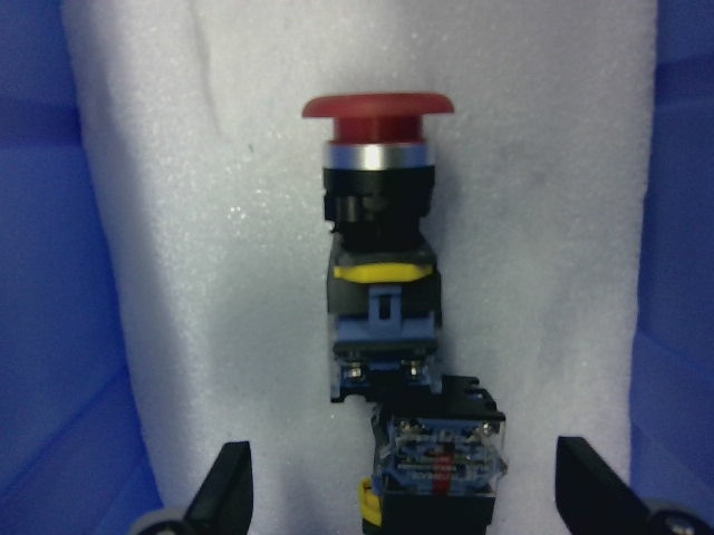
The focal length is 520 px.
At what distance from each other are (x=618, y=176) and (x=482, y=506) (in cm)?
11.5

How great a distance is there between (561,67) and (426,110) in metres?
0.061

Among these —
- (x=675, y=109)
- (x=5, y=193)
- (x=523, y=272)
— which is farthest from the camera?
(x=523, y=272)

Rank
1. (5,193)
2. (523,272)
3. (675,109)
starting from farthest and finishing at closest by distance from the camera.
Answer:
(523,272) > (675,109) > (5,193)

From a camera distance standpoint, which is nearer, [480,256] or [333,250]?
[333,250]

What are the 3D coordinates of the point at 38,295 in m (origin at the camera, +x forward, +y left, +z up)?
(0.141, 0.089, -0.008)

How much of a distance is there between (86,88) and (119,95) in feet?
0.034

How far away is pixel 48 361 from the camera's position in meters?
0.143

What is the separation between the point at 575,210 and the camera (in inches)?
6.99

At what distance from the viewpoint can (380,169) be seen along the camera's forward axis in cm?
13.1

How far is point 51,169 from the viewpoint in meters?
0.150

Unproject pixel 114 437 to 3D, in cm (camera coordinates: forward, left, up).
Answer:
(17.3, 8.4, -5.7)

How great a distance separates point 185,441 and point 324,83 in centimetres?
13.9

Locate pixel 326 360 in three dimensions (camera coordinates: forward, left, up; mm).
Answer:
(191, 15, -34)

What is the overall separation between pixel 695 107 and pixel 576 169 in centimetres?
3.8

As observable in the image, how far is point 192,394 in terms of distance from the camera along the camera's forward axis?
191 mm

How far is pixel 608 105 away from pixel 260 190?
11.7 cm

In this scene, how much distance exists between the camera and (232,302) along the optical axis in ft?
0.604

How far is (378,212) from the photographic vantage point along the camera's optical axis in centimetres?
13.5

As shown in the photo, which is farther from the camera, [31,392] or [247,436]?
[247,436]

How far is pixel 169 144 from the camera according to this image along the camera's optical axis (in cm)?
16.9

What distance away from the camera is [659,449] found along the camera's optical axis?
173mm

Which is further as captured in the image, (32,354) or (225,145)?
(225,145)
